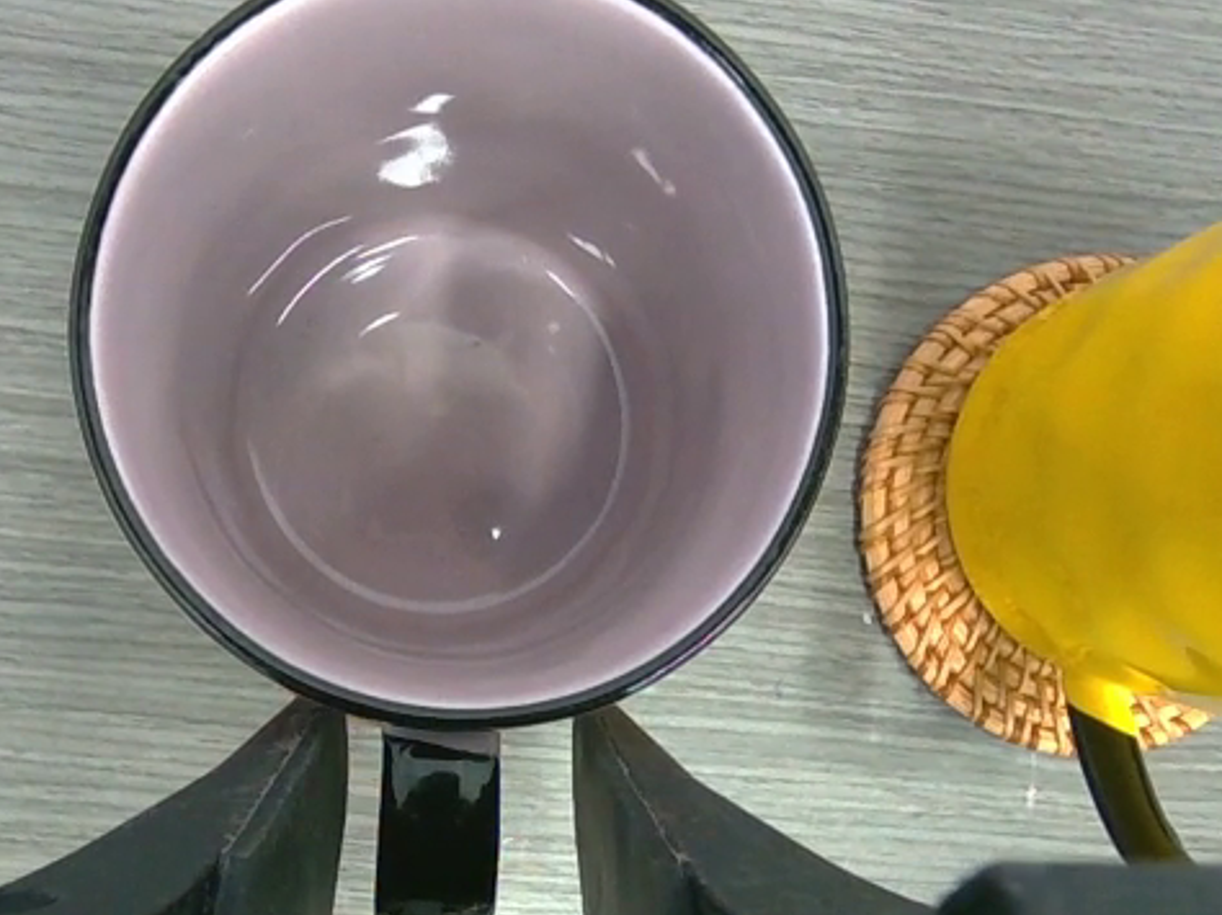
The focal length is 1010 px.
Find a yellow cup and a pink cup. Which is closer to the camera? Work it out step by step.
Yellow cup: at (1120, 478), depth ≈ 15.0 cm
Pink cup: at (460, 320), depth ≈ 17.5 cm
Depths: 15.0 < 17.5
Answer: yellow cup
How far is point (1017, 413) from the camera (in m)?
0.181
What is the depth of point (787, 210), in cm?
11.6
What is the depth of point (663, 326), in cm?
15.0
